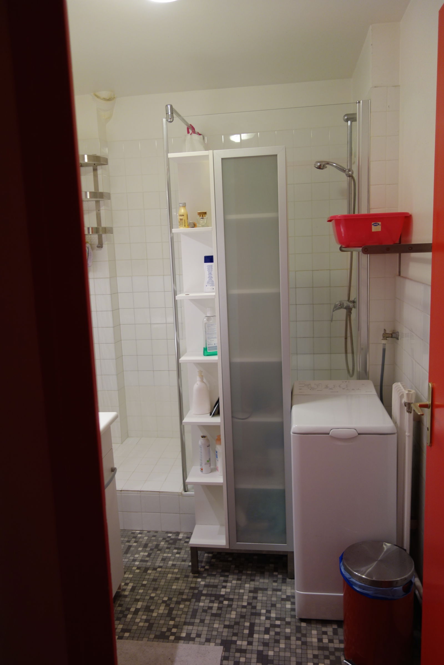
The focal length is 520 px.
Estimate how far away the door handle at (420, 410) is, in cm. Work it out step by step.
Edge pixels: (429, 382), (427, 445)
True span: about 18.2 cm
Apparent span = sqrt((429 - 427)^2 + (445 - 382)^2) = 63 px
Depth = focal length * true span / apparent span = 520 * 18.2 / 63 = 150.2 cm
